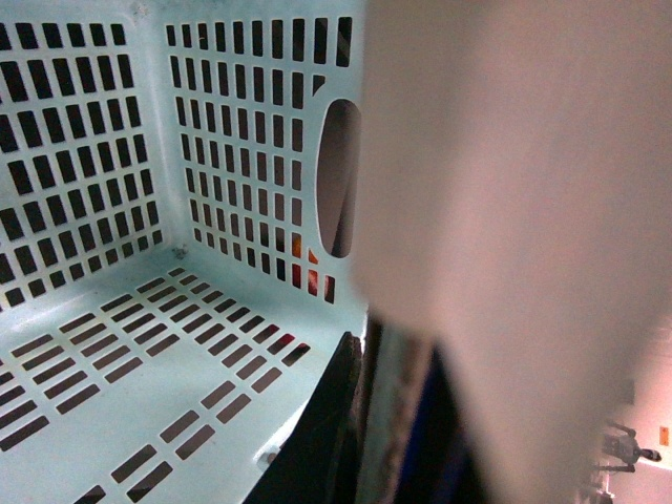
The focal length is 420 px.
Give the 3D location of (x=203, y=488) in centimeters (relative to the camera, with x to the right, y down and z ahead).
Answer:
(-7.0, 12.3, 22.1)

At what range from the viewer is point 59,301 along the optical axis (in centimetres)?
31.5

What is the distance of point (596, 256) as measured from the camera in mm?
95

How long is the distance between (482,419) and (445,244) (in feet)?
0.10

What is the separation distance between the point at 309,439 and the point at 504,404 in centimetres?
4.1

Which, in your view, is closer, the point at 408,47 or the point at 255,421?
the point at 408,47

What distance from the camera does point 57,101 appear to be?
266 mm

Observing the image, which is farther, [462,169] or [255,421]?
[255,421]

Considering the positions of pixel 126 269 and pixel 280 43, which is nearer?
pixel 280 43

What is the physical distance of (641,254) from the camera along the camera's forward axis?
0.348 ft

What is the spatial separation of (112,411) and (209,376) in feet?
0.20

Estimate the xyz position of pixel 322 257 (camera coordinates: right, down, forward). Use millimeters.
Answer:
(-9, 0, 295)

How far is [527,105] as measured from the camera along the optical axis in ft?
0.26

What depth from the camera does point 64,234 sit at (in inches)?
11.83

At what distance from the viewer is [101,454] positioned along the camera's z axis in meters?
0.23

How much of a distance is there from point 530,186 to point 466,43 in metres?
0.03

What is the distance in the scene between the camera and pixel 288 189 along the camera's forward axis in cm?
28.7
